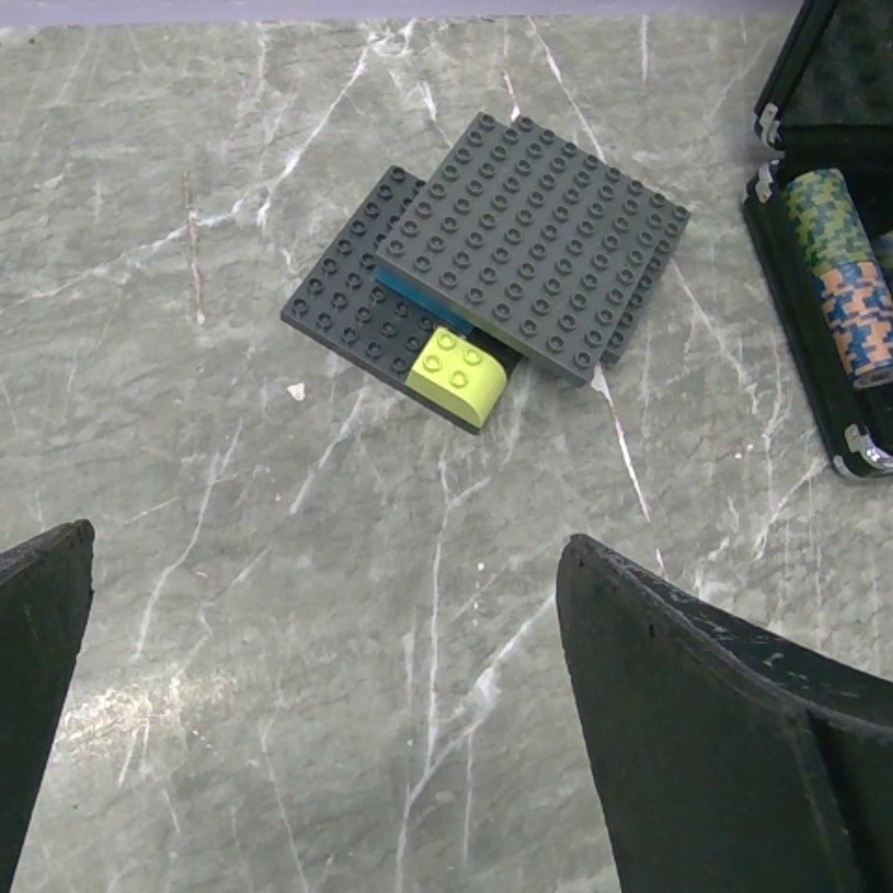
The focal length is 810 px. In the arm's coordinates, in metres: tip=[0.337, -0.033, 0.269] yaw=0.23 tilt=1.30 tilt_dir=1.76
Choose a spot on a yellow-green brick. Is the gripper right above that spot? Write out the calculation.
Yellow-green brick: pixel (458, 376)
Going straight down, the gripper lands at: (267, 702)
Offset right in the image ≈ 0.089 m
Offset up in the image ≈ 0.163 m
Image right, in the arm's axes = (cos(yaw), sin(yaw)) = (cos(0.23), sin(0.23)) = (0.974, 0.228)
Image up, in the arm's axes = (-sin(yaw), cos(yaw)) = (-0.228, 0.974)
Move = offset right * image right + offset up * image up = 0.089 * (0.974, 0.228) + 0.163 * (-0.228, 0.974) = (0.050, 0.179) m
Target = tip + move = (0.337, -0.033) + (0.050, 0.179) = (0.387, 0.146) m
Distance to move = sqrt(0.050^2 + 0.179^2) = 0.186 m
Lined up (within 0.02 m)? 0.186 >= 0.02, so no
